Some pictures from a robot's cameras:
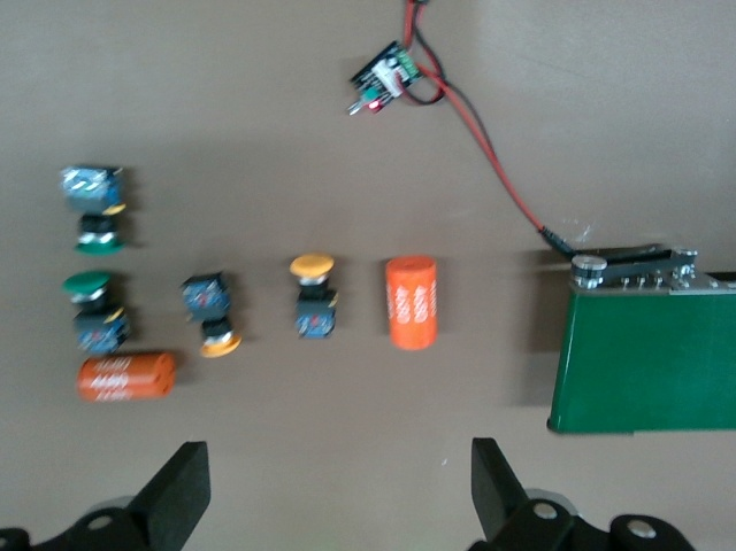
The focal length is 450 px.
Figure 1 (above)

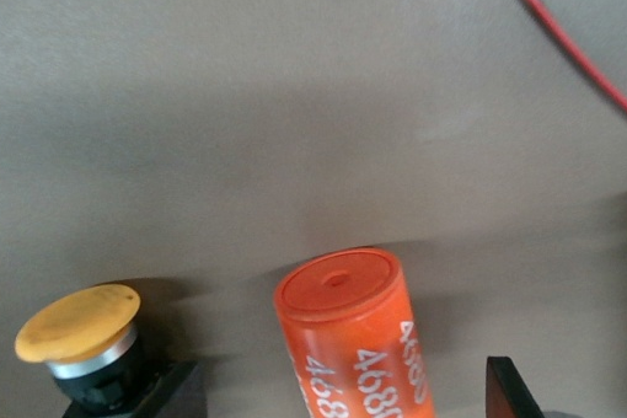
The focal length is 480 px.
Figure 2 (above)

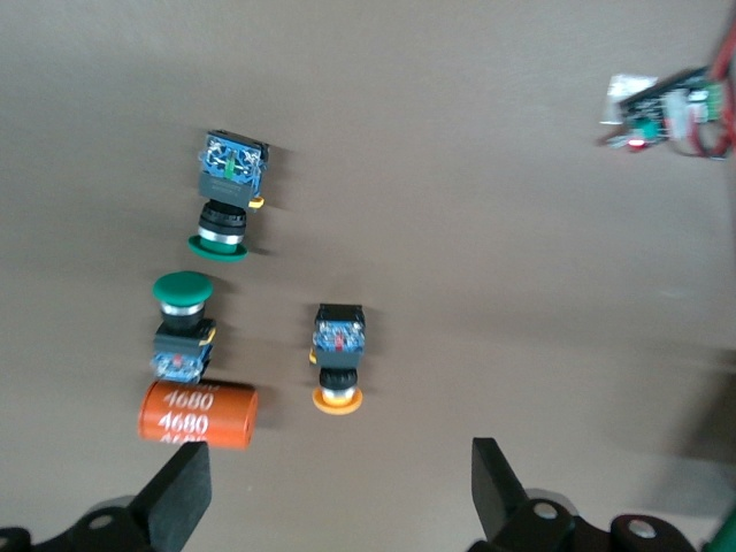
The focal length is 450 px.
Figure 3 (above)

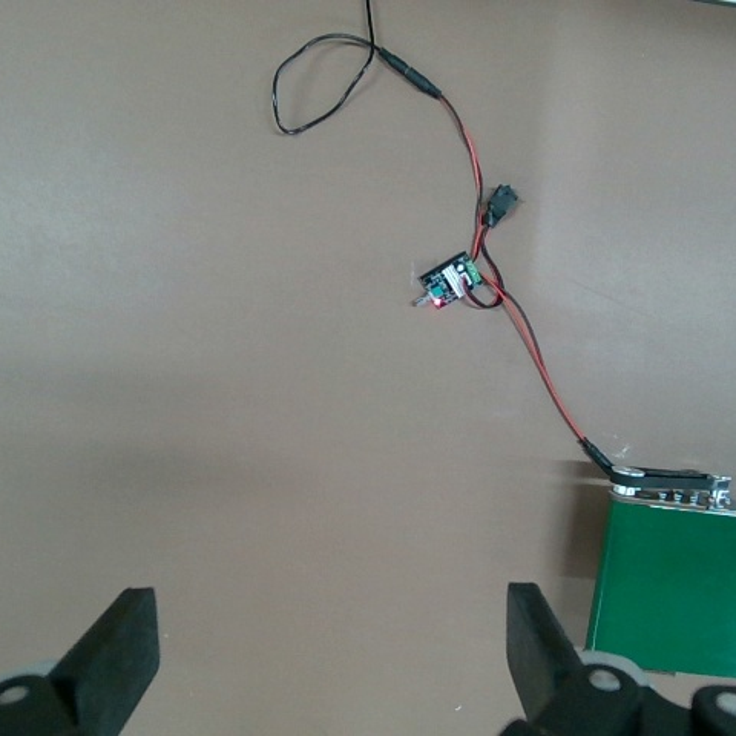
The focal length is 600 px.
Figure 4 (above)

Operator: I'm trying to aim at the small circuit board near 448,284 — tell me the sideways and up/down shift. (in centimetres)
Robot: Just 8.0 cm to the right and 11.2 cm up.
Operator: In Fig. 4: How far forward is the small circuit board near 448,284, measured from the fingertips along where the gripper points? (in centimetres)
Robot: Estimated 40.2 cm.
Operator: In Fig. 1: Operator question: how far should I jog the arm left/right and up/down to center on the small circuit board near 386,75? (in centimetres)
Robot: Approximately 2.1 cm to the right and 21.3 cm up.
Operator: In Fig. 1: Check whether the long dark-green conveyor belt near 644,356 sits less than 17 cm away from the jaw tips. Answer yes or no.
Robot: No.
